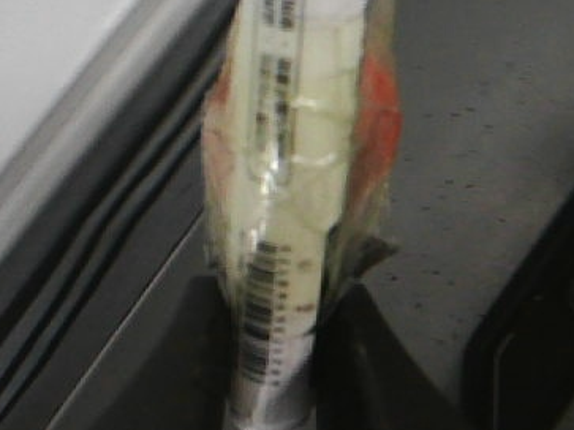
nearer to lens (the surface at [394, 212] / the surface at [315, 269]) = surface at [315, 269]
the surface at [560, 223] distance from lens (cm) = 98.9
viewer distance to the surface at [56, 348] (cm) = 47.9
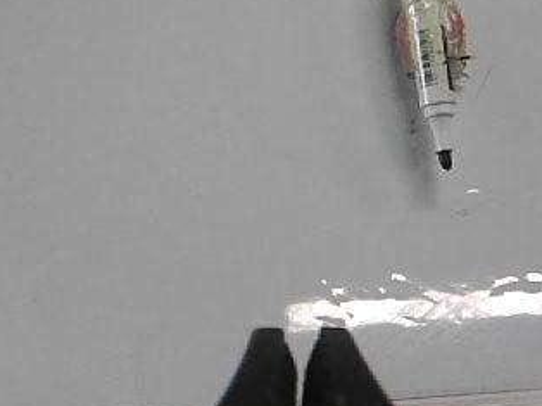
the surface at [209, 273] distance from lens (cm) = 33.7
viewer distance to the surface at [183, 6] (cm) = 36.0
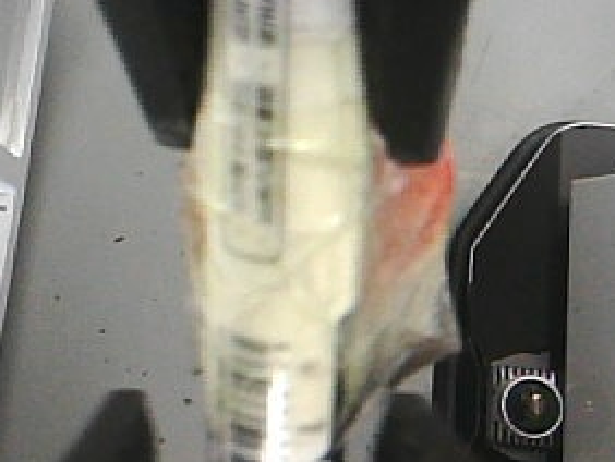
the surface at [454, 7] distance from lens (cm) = 8.3
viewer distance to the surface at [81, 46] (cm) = 111.0
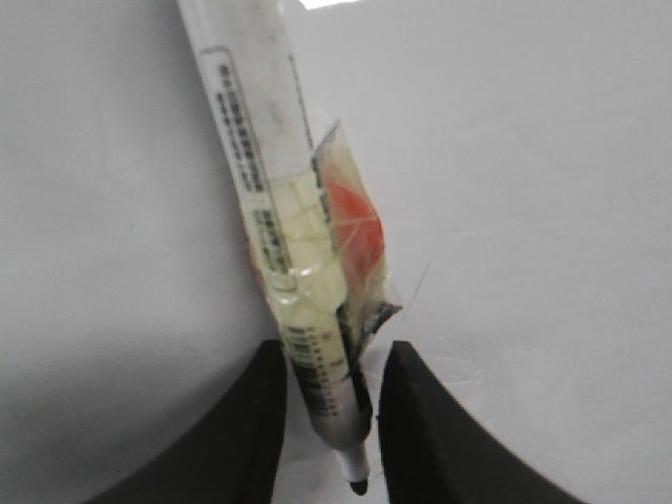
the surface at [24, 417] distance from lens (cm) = 12.2
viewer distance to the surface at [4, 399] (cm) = 11.9
